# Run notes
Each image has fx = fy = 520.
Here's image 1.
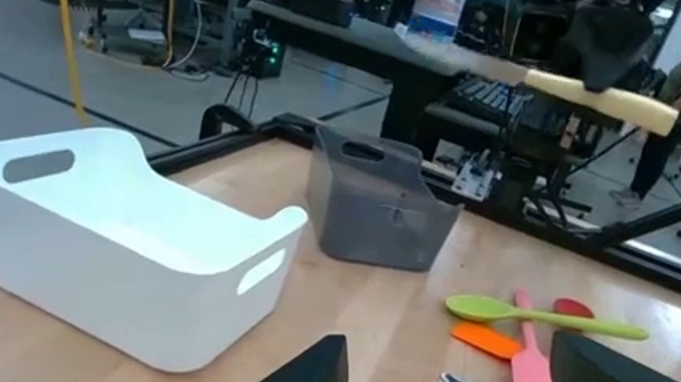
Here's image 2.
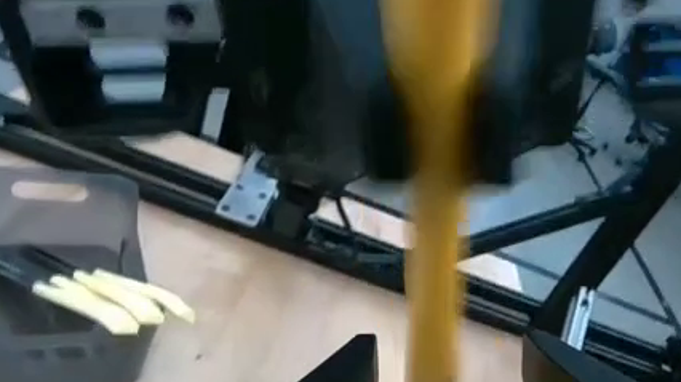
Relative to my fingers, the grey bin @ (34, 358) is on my left.
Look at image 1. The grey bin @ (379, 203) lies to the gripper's left.
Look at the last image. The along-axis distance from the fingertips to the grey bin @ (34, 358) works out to 20 cm.
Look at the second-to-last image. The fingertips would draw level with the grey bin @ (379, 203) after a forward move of 37 cm.
